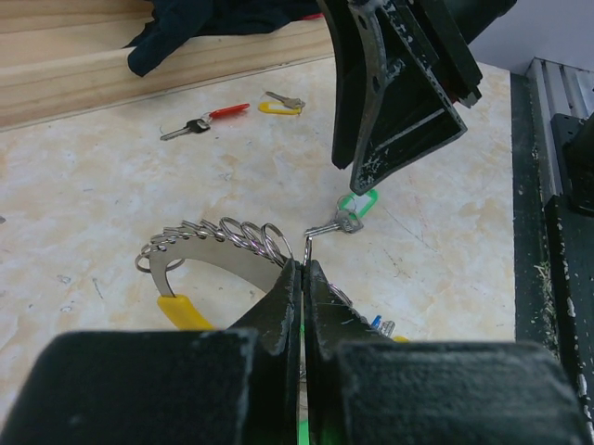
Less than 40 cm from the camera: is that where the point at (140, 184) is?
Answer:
Yes
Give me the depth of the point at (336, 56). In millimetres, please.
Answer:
243 mm
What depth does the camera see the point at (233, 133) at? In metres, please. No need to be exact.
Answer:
0.39 m
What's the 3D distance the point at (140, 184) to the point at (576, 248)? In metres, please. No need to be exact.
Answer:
0.40 m
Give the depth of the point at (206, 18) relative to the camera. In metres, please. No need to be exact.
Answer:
0.37 m
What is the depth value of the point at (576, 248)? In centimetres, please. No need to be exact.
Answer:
32 cm
